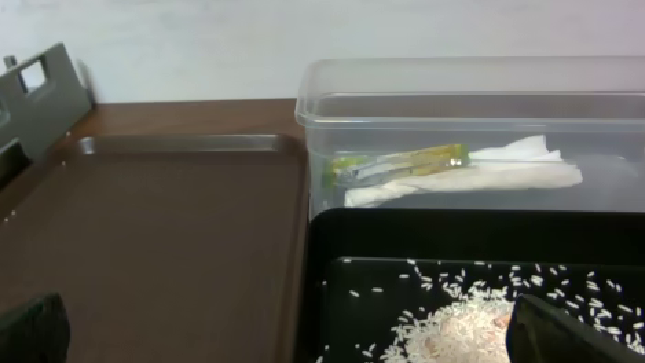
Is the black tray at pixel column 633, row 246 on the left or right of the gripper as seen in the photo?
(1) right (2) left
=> (1) right
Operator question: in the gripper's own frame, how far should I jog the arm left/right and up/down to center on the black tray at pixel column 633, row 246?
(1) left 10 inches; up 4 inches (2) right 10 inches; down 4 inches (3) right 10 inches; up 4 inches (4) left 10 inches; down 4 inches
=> (2) right 10 inches; down 4 inches
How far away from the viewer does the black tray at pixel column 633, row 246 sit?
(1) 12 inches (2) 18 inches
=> (1) 12 inches
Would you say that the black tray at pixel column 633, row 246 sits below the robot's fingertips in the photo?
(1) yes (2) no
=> (2) no
